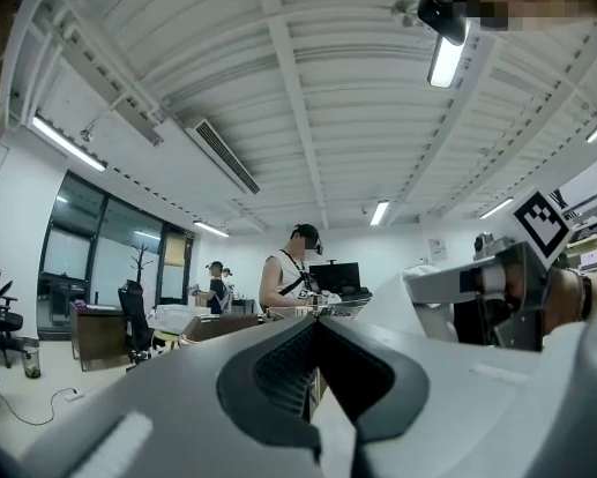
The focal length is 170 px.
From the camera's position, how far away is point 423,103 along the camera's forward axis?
1.478m

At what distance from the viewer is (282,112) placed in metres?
1.801

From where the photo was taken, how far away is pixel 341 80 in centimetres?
139.6

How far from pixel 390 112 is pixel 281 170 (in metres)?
1.836

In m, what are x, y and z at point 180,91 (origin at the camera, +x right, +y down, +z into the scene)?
(-1.367, -1.607, 1.375)

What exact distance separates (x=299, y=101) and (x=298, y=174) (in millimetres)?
1341

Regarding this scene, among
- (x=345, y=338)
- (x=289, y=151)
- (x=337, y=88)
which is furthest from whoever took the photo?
(x=289, y=151)

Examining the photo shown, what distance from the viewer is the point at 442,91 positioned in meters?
1.257

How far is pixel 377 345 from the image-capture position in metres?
0.066

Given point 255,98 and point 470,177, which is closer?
point 255,98

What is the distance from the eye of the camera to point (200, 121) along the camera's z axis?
166.9 cm

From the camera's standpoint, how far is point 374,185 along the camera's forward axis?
307.2 centimetres

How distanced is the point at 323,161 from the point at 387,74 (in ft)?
4.891

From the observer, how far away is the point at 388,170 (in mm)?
2690

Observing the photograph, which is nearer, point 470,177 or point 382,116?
point 382,116

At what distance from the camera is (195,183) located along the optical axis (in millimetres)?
2491

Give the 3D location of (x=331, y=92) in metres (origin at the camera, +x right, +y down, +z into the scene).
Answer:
(0.345, -1.629, 1.543)

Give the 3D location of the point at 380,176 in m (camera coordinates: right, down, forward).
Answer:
(1.486, -1.145, 2.830)

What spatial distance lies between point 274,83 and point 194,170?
1.602 metres

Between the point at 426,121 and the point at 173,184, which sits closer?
the point at 426,121

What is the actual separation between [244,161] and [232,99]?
0.994 m

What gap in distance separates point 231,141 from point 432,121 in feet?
9.316

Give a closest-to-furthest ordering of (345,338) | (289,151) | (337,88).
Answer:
(345,338), (337,88), (289,151)
